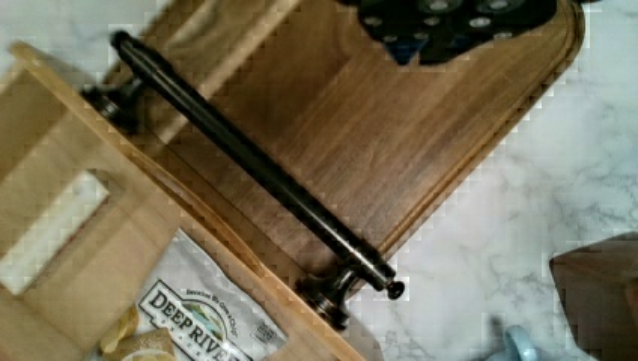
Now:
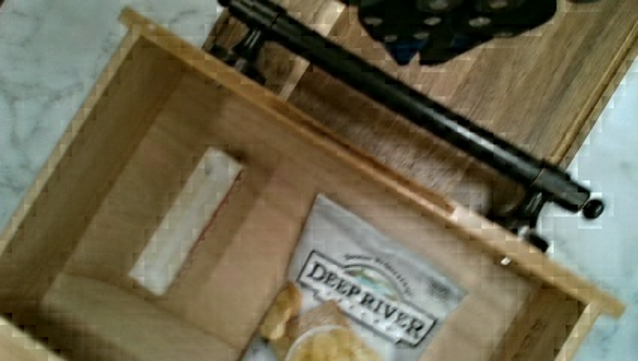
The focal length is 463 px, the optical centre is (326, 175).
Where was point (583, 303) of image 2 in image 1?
out of view
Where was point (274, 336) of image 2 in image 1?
[108, 350]
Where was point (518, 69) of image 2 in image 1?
[381, 150]
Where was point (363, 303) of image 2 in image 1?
[191, 335]
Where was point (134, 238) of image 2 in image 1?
[10, 235]
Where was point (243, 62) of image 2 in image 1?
[116, 108]
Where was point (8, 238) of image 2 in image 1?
out of view
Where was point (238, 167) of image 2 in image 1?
[105, 193]
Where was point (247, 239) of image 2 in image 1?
[110, 256]
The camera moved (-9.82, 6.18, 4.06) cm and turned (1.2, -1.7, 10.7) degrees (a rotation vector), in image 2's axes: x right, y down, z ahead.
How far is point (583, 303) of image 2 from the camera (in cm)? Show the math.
In image 1: out of view, so can't triangulate
Depth ≈ 28.1 cm
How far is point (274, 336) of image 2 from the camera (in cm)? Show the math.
In image 1: (108, 350)
Lens distortion: small
With the camera's turn undone = (108, 350) rotated by (-1.2, 1.7, -10.7) degrees = (159, 395)
Shift in x = 159 - 274 = -115 px
Pixels from centre = 159 - 326 = -167 px
Depth = (focal length × move right - pixels from centre × move ahead) / shift = (463 × (-9.82) - (-167) × 4.06) / (-115) = (-4546.66 - (-678.02)) / (-115) = -3868.64 / (-115) = 33.6 cm
